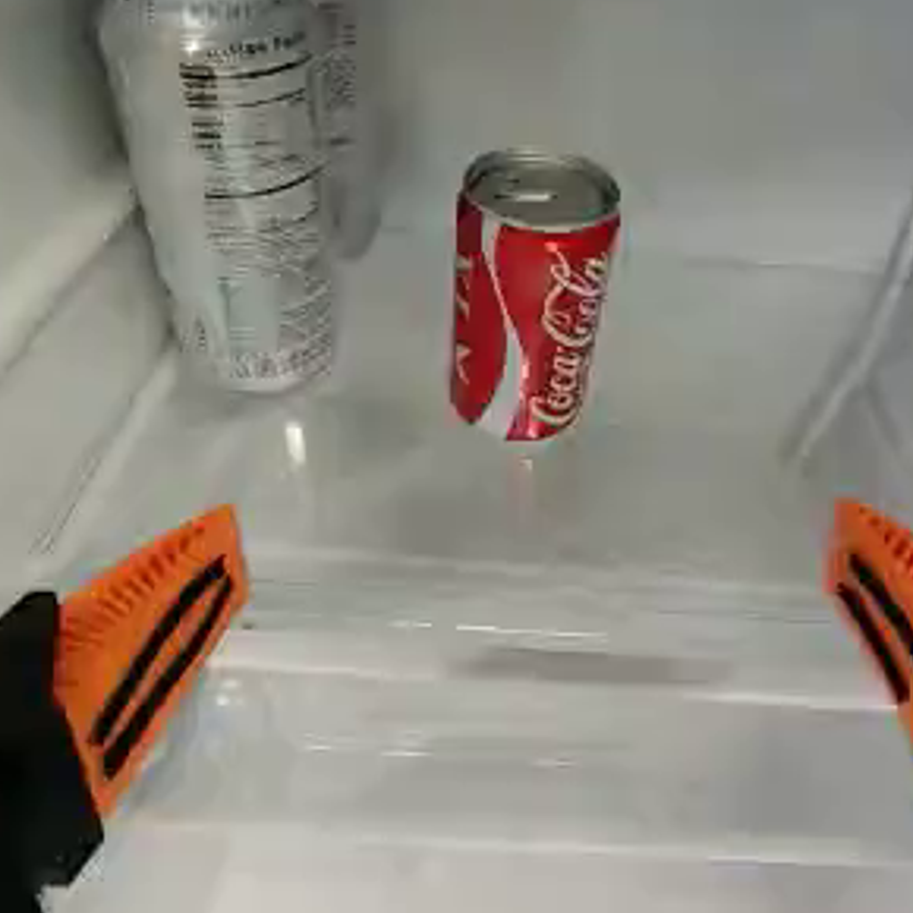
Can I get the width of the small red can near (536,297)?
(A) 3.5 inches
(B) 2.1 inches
B
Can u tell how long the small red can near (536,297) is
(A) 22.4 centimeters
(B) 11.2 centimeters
B
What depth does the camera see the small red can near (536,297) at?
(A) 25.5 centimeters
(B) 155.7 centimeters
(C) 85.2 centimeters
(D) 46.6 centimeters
A
